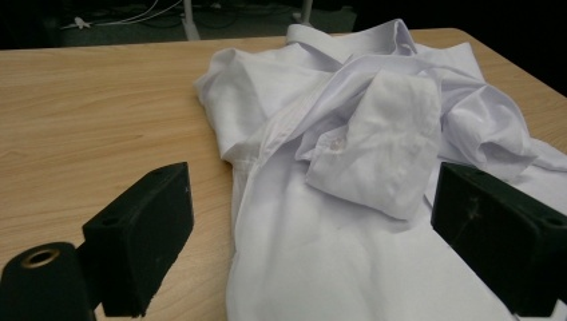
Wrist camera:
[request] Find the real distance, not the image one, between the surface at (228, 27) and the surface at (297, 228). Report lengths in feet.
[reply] 6
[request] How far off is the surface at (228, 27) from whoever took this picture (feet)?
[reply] 6
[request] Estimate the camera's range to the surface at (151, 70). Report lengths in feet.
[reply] 1
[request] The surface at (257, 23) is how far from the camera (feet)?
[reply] 6
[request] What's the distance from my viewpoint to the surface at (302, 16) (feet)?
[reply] 6
